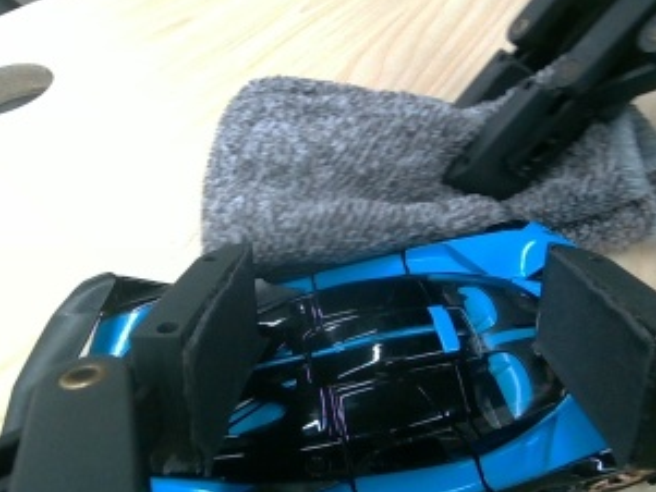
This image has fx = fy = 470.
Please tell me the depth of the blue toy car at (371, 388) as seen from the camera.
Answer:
8.4 cm.
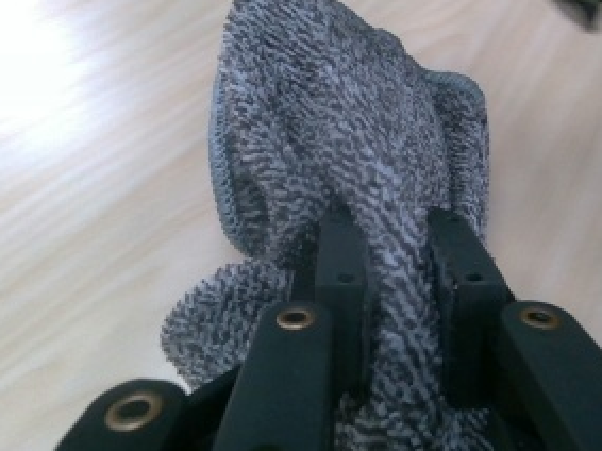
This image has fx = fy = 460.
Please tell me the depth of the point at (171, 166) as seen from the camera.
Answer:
19.4 cm.
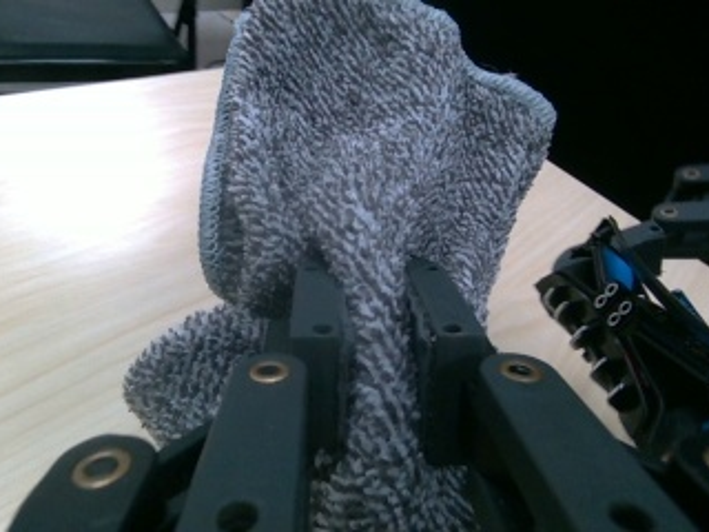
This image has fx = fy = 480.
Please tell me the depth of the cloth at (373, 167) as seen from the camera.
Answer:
10.1 cm.
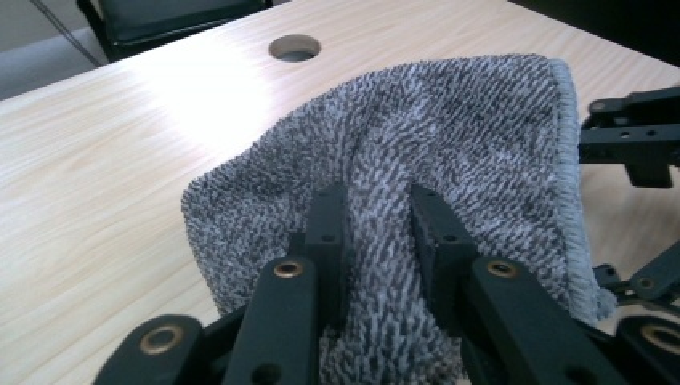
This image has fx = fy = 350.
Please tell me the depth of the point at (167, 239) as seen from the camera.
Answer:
20.2 cm.
